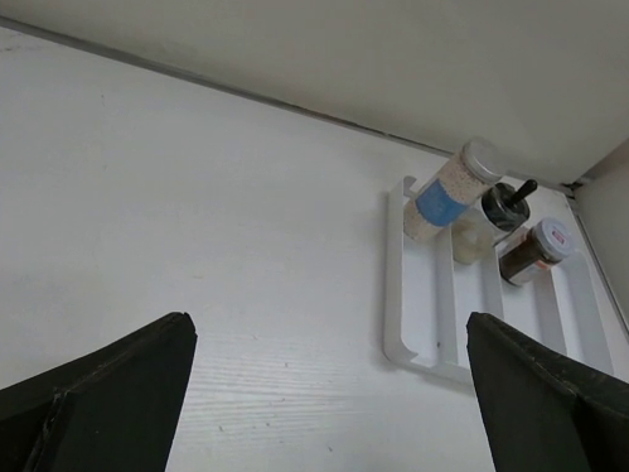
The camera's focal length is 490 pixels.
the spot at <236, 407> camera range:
0.44 metres.
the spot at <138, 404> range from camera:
0.11 metres.
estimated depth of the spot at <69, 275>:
0.44 metres.
